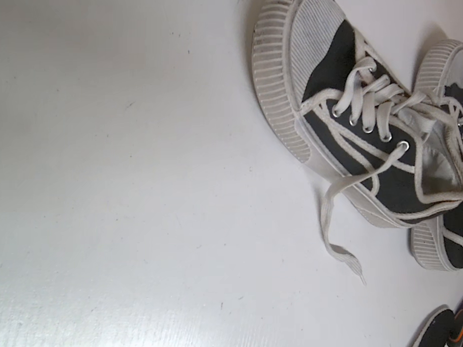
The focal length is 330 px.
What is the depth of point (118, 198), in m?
0.201
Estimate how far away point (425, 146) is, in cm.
28.1
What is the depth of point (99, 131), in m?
0.190
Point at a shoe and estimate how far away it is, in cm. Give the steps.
Pixel: (363, 132)
Opposite edges: (261, 8), (418, 222)
Span in the image = √((418 − 261)² + (222 − 8)²) = 265 px
Actual span ≈ 20.9 cm
Depth = focal length × actual span ÷ span in the image = 330 × 20.9 ÷ 265 = 26.0 cm
